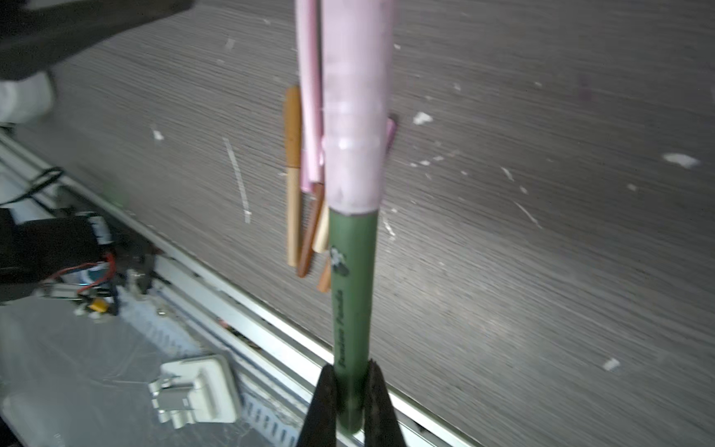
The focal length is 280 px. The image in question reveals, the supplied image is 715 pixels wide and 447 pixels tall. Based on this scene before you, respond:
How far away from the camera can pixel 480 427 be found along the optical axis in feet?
0.681

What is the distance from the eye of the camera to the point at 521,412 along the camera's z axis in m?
0.195

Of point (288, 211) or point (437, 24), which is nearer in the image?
point (437, 24)

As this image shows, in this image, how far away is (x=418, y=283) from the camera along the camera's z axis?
20.9 cm

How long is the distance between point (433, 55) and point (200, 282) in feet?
0.986

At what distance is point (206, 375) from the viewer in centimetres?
28.2

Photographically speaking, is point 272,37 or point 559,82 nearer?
point 559,82

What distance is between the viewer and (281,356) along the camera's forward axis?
268 mm

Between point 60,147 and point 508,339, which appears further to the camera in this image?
point 60,147

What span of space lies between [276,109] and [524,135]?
7.33 inches

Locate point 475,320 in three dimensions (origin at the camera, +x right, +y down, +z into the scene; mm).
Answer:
(82, 64, 198)

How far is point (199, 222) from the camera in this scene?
28.7cm

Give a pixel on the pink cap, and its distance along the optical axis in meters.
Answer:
(357,98), 0.050 meters

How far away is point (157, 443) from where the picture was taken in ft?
1.204

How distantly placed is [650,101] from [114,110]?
471 mm

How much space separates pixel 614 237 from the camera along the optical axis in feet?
0.534

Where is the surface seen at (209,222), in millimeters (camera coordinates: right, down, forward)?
(-153, -1, 281)

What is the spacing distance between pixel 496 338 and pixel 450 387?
0.170 ft
